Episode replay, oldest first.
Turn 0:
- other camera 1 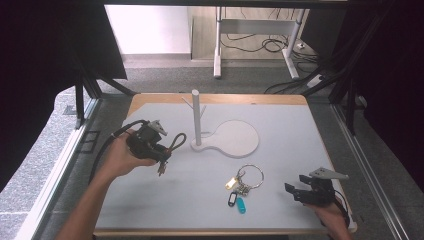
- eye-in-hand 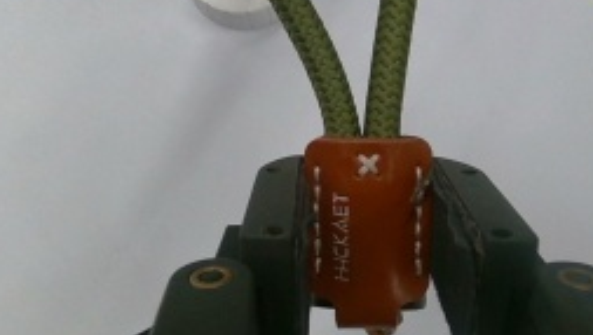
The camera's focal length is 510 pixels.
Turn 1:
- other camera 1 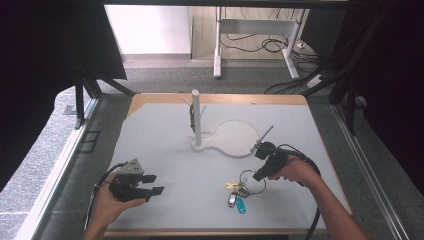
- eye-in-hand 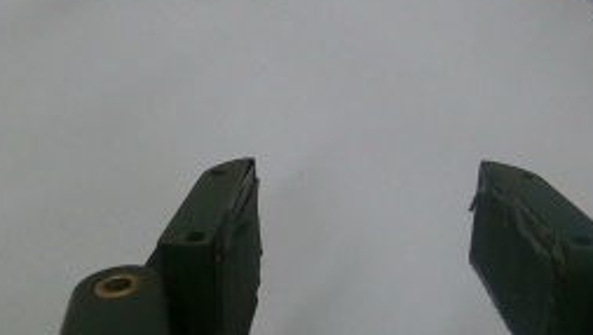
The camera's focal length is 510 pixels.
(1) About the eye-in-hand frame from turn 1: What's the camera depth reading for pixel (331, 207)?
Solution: Approximately 18.5 cm.
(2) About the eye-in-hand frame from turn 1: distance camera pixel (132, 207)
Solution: Approximately 17.8 cm.
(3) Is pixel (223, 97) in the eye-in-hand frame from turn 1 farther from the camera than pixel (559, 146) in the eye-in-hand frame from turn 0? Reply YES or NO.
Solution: NO.
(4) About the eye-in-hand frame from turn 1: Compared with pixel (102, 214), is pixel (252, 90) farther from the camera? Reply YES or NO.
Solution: YES.
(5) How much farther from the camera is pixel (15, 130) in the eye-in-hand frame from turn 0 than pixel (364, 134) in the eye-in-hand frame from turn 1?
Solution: 5.6 cm.
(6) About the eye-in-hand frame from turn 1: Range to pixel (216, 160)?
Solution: Approximately 19.0 cm.
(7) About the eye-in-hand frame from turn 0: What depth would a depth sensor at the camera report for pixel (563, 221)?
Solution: Approximately 22.9 cm.
